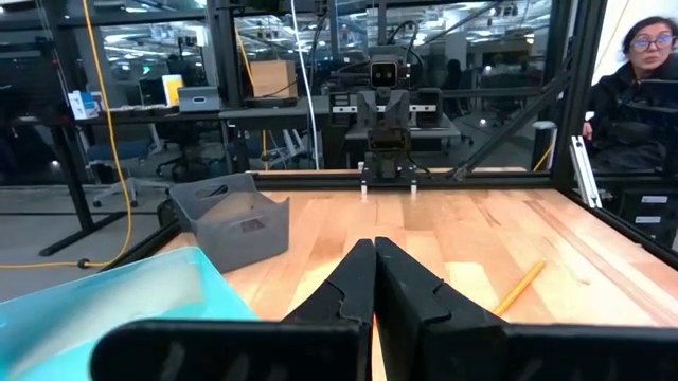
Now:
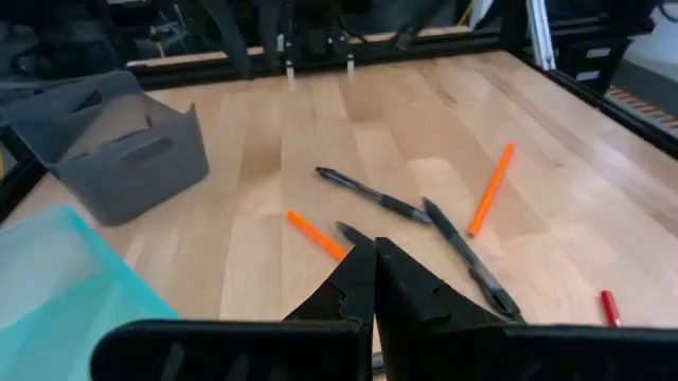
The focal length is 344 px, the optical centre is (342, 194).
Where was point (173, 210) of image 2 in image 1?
[257, 270]
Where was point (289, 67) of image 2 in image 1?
[364, 184]
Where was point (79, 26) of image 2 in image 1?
[212, 146]
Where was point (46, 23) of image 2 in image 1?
[190, 143]
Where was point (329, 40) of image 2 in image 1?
[399, 168]
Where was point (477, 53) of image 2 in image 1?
[528, 189]
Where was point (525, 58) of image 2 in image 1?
[573, 197]
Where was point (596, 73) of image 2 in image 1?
[657, 218]
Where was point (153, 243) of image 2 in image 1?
[238, 290]
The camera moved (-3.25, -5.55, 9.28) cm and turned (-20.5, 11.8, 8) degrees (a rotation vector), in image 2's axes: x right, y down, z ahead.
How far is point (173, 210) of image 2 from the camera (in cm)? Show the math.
In image 1: (257, 270)
Lens distortion: small
With the camera's turn undone = (257, 270) rotated by (20.5, -11.8, -8) degrees = (182, 163)
Parallax in y = 163 - 210 = -47 px
Pixels from centre = 163 - 194 = -31 px
Depth = (focal length * move down - pixels from centre * move ahead) / parallax = (344 * (-5.55) - (-31) * 9.28) / (-47) = (-1909.2 - (-287.68)) / (-47) = -1621.52 / (-47) = 34.5 cm
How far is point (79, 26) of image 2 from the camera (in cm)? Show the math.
In image 1: (212, 146)
Lens distortion: small
With the camera's turn undone = (212, 146) rotated by (20.5, -11.8, -8) degrees = (82, 23)
Parallax in x = 82 - 79 = 3 px, too small to triangulate
Depth: about 287.0 cm
